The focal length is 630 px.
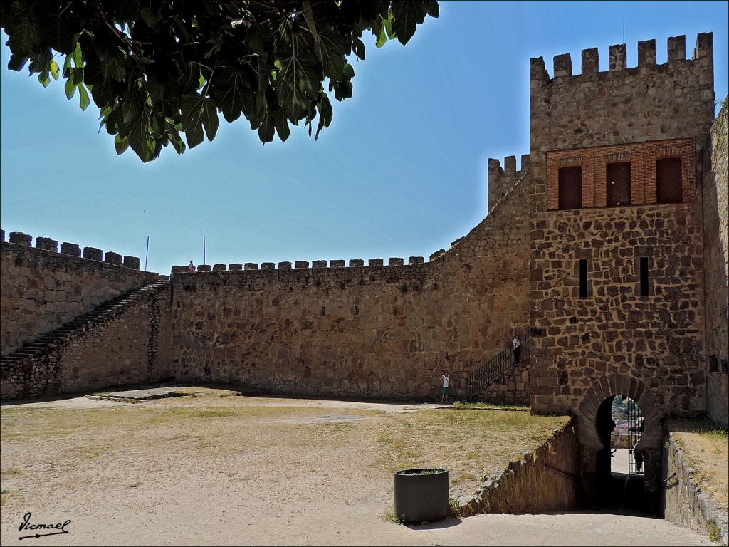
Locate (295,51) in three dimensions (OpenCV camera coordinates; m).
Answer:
(-0.35, -1.13, 3.22)

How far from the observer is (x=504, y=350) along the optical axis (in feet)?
72.7

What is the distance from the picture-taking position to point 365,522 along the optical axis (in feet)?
24.1

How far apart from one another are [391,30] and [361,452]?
910cm

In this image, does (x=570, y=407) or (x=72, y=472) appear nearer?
(x=72, y=472)

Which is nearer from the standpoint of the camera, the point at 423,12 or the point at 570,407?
the point at 423,12

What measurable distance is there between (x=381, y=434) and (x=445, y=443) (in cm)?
173

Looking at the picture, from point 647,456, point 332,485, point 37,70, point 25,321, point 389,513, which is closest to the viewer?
point 37,70

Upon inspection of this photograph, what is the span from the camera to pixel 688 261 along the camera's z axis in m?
15.5

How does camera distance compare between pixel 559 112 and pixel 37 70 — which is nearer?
pixel 37 70

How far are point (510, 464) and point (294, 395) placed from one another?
53.7 feet

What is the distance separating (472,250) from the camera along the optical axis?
23.0 m

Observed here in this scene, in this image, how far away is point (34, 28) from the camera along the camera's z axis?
3.05 m

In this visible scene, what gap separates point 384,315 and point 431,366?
9.10 ft

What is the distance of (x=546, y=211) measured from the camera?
17.1 m

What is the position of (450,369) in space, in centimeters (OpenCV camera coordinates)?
(319, 353, 2323)

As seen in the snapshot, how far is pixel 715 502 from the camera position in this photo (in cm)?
811

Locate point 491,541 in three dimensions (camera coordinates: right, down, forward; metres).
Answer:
(1.27, 2.67, 6.28)

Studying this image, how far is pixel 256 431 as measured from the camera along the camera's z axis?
13.0 metres

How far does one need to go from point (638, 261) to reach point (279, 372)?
51.1 feet

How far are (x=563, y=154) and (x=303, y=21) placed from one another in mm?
14811

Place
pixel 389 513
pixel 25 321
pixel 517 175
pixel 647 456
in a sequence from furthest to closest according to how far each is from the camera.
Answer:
pixel 517 175 → pixel 647 456 → pixel 389 513 → pixel 25 321

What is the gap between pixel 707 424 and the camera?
13.7 metres
